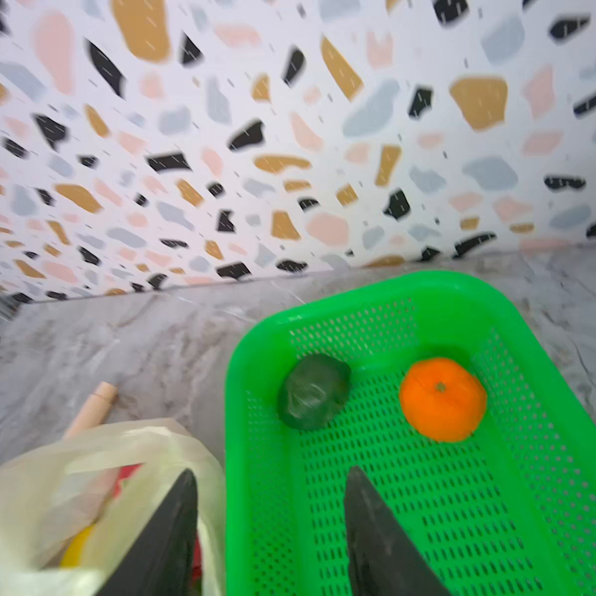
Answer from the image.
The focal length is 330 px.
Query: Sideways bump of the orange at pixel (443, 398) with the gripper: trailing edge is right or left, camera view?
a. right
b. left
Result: b.
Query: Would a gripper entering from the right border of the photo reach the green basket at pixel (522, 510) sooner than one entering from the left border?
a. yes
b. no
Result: a.
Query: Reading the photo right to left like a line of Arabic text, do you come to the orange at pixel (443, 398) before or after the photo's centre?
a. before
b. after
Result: a.
